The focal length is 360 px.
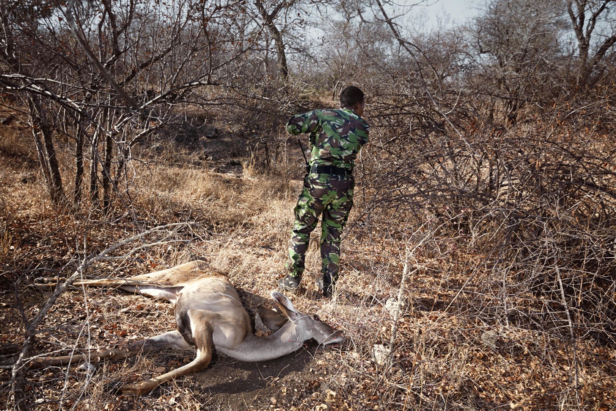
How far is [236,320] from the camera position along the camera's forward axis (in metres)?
3.07

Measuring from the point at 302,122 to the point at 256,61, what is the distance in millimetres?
5505

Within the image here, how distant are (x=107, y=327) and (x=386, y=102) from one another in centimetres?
464

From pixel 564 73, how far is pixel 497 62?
5.57ft

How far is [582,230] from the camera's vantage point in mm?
3037

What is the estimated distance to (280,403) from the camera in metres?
2.63

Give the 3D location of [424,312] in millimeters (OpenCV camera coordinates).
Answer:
(1172, 1085, 3680)

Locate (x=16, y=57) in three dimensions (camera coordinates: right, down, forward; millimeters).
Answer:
(-3182, -1611, 3980)

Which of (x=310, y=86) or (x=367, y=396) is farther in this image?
(x=310, y=86)

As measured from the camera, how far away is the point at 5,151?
6.93 meters

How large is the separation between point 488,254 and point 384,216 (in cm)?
141

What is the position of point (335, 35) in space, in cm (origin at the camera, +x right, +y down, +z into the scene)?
(94, -589, 1263)

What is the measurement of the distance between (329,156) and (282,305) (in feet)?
5.09

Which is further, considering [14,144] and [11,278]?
[14,144]

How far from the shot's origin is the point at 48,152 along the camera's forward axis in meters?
4.53

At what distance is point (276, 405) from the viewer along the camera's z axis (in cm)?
262

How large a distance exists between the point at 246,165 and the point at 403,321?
638cm

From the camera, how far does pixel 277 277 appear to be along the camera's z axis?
423cm

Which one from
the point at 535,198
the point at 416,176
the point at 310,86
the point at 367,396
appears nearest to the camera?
the point at 367,396

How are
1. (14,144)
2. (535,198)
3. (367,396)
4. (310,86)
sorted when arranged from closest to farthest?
(367,396), (535,198), (14,144), (310,86)

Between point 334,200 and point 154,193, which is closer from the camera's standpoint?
point 334,200

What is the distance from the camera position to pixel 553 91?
6.91m

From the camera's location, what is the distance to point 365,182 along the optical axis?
5918 millimetres
